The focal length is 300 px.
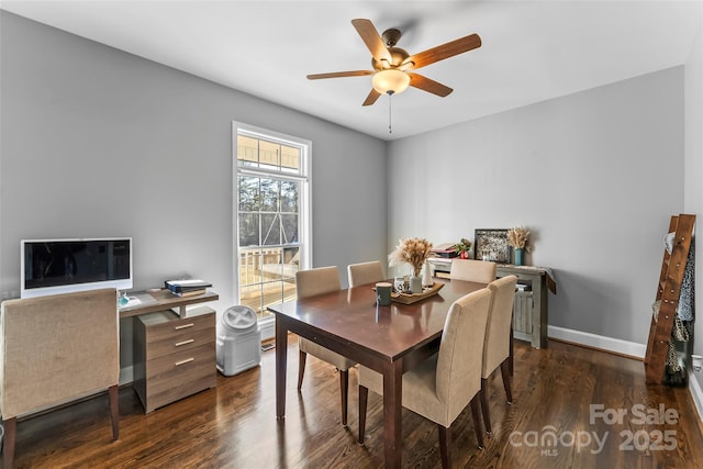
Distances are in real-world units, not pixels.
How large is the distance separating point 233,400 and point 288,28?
276cm

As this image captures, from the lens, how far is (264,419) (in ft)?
6.72

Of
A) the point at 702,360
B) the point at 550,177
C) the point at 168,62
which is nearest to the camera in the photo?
the point at 702,360

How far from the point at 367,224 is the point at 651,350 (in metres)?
3.29

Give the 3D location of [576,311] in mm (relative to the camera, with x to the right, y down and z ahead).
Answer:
(2425, 830, 3256)

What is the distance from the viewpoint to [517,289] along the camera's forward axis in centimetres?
329

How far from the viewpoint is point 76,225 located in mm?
2238

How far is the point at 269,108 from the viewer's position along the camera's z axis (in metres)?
3.40

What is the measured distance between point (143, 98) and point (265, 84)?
1056 millimetres

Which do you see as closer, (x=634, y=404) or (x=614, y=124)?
(x=634, y=404)

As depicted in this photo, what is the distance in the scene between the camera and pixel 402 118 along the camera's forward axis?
393cm

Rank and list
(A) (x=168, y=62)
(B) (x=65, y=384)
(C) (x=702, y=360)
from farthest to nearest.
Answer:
(A) (x=168, y=62) > (C) (x=702, y=360) > (B) (x=65, y=384)

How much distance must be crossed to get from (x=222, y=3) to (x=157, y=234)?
185 centimetres

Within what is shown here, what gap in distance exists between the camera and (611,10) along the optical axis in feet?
6.46

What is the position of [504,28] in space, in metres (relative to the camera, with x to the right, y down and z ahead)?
(1.09, -1.46, 2.14)

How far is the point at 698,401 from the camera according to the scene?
211 centimetres

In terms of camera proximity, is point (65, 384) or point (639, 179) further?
point (639, 179)

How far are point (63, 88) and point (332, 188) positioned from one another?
2.70 meters

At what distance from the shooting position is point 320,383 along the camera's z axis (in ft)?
8.24

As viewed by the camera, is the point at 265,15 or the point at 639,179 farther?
the point at 639,179

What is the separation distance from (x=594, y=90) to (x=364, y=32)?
9.30 feet

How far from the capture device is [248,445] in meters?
1.80

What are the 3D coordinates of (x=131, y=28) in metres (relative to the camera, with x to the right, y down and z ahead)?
(-1.57, -1.47, 2.15)
